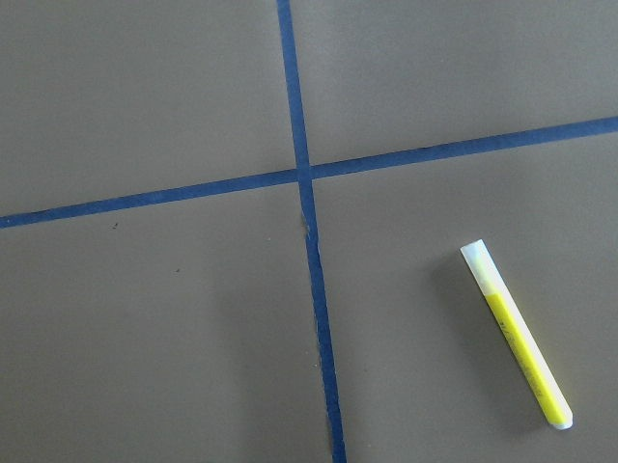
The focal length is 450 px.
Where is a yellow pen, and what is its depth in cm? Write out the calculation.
Pixel: (517, 333)
Opposite edges: (469, 244), (565, 428)
Size in pixels = √((565 − 469)² + (428 − 244)²) = 208 px
Actual size ≈ 13.3 cm
Distance = focal length × actual size / size in pixels = 450 × 13.3 / 208 = 28.8 cm
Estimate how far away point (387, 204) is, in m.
0.322
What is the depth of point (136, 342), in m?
0.356
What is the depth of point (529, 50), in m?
0.307
